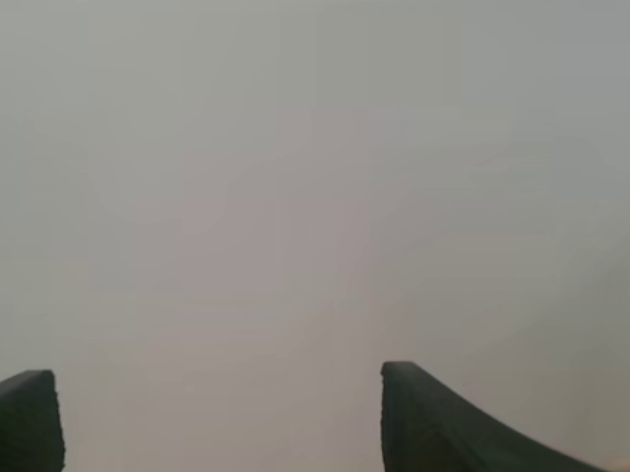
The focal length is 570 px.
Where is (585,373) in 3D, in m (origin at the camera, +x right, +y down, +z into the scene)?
(0.253, 0.130, 0.536)

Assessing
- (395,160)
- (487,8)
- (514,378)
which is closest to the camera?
(487,8)

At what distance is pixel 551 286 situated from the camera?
0.466 meters

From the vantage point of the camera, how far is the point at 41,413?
0.342ft

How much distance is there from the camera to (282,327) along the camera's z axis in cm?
44.6

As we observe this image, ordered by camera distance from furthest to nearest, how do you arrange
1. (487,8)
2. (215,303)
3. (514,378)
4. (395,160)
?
(514,378) > (215,303) > (395,160) > (487,8)

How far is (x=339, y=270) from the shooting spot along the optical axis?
0.422m

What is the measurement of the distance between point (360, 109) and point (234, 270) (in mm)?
144

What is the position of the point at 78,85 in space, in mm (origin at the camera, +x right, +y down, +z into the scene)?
(-137, -87, 326)

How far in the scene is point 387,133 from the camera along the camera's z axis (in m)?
0.366

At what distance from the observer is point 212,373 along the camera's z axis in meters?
0.464

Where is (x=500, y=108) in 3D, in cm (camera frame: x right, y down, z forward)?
(11.7, -8.0, 37.0)

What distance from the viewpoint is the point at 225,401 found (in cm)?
48.4

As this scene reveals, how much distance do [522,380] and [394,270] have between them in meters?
0.198

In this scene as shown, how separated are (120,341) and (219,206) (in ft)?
0.474

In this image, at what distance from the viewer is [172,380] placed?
0.462m

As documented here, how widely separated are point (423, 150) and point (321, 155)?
6.7 centimetres

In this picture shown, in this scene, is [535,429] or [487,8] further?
[535,429]

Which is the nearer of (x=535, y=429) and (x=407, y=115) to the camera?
(x=407, y=115)

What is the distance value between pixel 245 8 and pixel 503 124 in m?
0.179

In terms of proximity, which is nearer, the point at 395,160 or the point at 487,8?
the point at 487,8

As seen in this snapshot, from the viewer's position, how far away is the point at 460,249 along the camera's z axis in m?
0.430

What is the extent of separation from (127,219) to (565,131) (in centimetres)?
29.7
